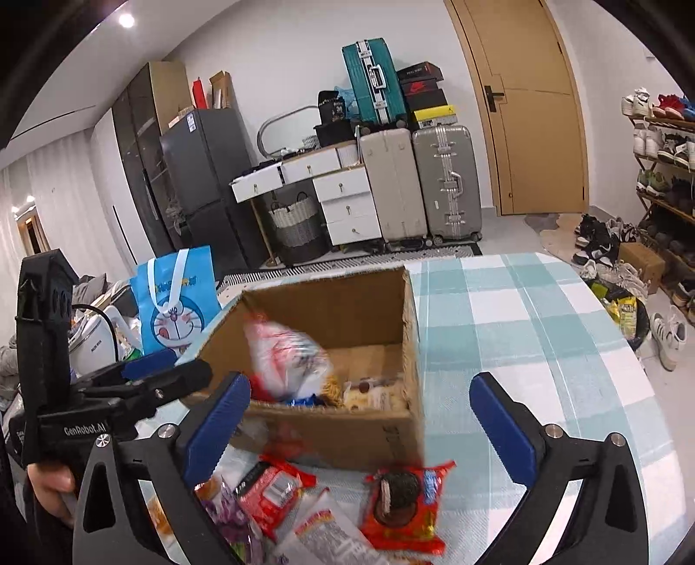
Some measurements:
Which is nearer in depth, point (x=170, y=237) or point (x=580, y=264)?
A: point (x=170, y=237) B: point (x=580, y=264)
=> B
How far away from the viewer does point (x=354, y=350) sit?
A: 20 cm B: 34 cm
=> B
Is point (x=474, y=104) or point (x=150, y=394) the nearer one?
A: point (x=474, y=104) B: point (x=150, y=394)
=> B
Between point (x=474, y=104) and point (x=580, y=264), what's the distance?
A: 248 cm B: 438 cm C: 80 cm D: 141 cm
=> D
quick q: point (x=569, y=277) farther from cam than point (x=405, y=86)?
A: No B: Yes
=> A
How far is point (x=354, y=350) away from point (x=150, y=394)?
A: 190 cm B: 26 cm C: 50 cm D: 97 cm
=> B
